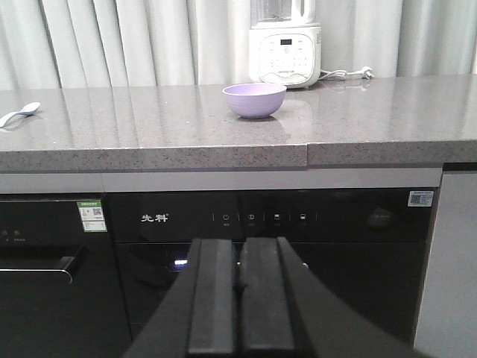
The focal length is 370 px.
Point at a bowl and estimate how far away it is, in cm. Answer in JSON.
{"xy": [254, 101], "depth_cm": 72.9}
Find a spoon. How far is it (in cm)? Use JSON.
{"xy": [32, 107], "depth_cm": 91.3}
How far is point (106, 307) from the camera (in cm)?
78.5
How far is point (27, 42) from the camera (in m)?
1.236
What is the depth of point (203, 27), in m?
1.165
